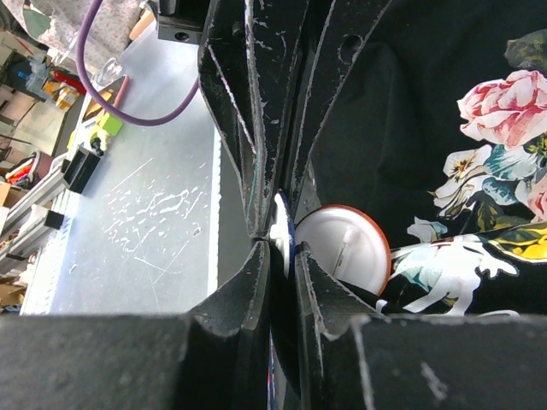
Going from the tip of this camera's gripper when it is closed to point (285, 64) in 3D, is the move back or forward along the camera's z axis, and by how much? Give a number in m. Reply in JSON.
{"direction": "back", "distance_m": 0.030}

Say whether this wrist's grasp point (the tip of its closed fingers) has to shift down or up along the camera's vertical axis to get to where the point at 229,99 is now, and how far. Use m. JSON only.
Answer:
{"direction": "up", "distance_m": 0.064}

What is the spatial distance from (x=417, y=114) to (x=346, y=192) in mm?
70

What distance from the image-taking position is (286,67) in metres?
0.120

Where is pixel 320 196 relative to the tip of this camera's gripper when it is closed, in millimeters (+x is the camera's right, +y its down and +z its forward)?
(31, -24, 128)

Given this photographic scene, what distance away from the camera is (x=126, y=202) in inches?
19.59

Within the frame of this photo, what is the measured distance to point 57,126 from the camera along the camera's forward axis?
408.9 centimetres

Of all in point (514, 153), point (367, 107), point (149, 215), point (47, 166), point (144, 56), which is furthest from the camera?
point (47, 166)

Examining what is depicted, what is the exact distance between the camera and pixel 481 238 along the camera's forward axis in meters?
0.128

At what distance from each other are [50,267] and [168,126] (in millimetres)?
303

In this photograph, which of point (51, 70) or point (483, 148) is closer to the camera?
point (483, 148)

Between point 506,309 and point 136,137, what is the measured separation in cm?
54.0

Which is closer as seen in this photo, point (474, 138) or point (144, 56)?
point (474, 138)

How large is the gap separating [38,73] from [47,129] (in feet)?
1.918

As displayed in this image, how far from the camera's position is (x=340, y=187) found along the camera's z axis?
0.875 feet

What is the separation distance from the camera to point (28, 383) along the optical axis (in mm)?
31

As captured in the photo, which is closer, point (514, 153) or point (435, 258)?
point (435, 258)

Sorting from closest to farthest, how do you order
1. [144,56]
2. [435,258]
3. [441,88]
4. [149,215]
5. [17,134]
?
[435,258] → [441,88] → [149,215] → [144,56] → [17,134]

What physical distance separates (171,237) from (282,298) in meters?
0.287

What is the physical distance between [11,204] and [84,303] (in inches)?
104.77

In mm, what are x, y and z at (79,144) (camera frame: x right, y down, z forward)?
(-341, -106, 664)

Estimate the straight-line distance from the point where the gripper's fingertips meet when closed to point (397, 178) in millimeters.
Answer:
118

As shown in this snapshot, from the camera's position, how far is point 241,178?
0.162m

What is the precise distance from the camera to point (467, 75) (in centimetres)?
22.9

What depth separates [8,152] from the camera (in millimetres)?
4132

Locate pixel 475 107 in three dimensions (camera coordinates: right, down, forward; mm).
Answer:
(123, -59, 218)

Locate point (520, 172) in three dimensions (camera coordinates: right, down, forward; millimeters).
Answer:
(130, -17, 188)
